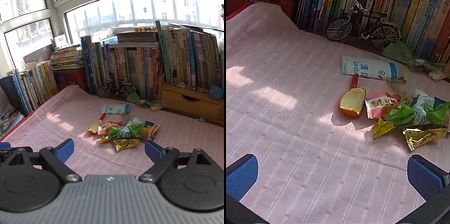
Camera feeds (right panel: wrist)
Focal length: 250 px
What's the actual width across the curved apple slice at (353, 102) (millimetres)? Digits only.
39
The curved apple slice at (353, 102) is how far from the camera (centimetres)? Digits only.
42.2
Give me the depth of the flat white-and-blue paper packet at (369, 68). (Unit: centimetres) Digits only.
50.7
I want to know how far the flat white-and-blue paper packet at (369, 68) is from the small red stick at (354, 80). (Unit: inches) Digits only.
2.2
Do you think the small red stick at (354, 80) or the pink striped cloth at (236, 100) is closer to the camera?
pink striped cloth
